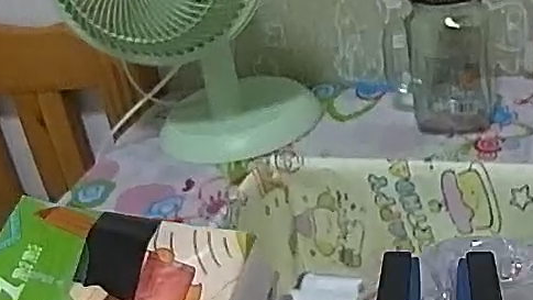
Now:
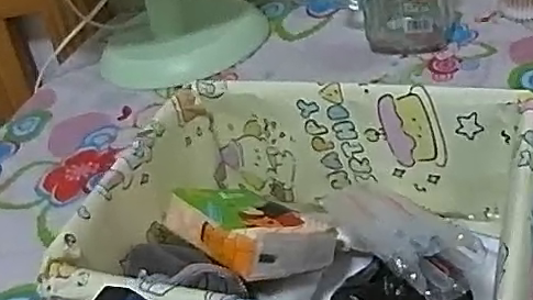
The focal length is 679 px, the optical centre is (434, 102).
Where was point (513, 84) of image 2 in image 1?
out of view
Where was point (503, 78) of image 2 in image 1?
out of view
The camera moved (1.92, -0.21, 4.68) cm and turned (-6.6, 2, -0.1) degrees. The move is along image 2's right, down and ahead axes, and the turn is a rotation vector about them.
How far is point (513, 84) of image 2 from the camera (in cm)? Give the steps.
In image 1: out of view, so can't triangulate
Depth by eye ≈ 53.7 cm
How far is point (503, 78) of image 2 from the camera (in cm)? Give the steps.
In image 1: out of view, so can't triangulate
Depth by eye ≈ 54.6 cm
